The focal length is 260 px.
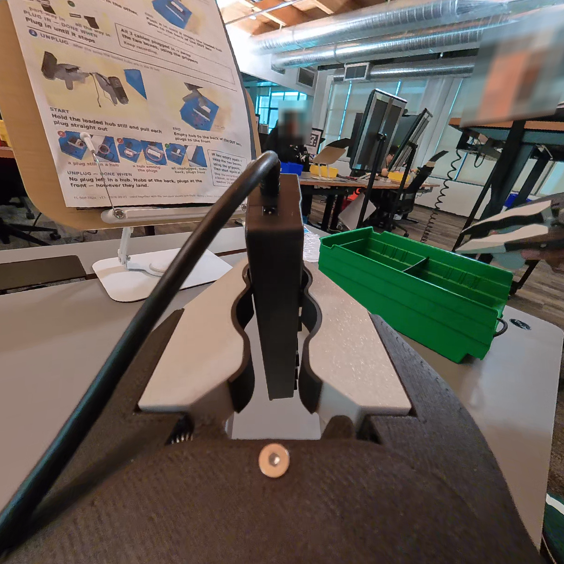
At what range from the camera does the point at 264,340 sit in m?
0.13

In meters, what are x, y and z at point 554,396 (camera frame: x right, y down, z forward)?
(0.365, 0.154, 0.347)

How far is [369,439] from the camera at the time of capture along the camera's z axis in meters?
0.06

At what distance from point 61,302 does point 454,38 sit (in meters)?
6.18

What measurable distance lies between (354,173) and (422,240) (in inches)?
107.19

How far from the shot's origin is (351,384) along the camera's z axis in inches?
2.71

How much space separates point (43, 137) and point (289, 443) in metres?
0.39

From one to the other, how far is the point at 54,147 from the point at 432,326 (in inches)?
20.67

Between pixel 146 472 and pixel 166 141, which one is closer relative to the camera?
pixel 146 472

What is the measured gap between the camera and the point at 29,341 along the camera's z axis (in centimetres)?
29.5

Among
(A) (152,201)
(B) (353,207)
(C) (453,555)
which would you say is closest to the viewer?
(C) (453,555)

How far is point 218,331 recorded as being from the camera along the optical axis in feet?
0.28

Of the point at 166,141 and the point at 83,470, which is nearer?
the point at 83,470

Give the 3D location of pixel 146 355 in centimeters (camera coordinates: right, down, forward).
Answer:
(-4.1, 2.2, 7.6)

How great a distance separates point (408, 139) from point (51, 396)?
170.3 centimetres

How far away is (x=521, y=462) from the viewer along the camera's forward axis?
0.26 m

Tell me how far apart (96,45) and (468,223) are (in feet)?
10.44

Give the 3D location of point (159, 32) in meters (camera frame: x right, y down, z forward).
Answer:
(-0.172, -0.348, 0.363)

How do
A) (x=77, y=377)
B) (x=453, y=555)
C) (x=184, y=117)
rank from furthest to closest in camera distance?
(x=184, y=117)
(x=77, y=377)
(x=453, y=555)

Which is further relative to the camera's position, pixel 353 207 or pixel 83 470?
pixel 353 207

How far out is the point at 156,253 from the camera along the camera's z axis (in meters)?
0.54

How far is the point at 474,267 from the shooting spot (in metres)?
0.49

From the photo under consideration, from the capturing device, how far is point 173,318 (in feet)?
0.29
